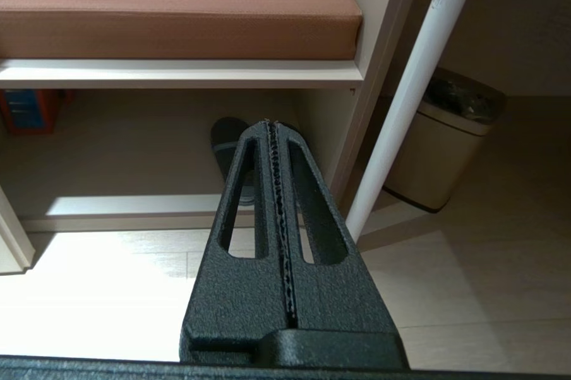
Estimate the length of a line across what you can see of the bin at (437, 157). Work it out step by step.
Actual size: about 32.7 cm
Endpoints: (416, 206), (473, 80)
Size in the image = sqrt((473 - 416)^2 + (206 - 80)^2) = 138 px
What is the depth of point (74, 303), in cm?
82.1
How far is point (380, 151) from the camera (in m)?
0.69
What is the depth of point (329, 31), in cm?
67.3
